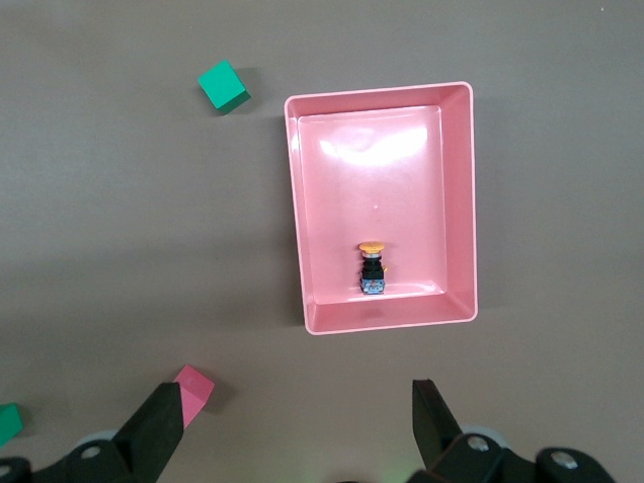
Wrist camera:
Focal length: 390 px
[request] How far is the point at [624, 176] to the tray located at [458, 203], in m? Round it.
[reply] 0.28
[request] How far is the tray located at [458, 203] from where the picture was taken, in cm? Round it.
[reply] 57
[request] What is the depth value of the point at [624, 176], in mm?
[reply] 609
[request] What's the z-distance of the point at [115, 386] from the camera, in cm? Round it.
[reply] 67
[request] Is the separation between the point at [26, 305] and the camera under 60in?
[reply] Yes
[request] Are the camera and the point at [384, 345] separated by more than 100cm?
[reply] No
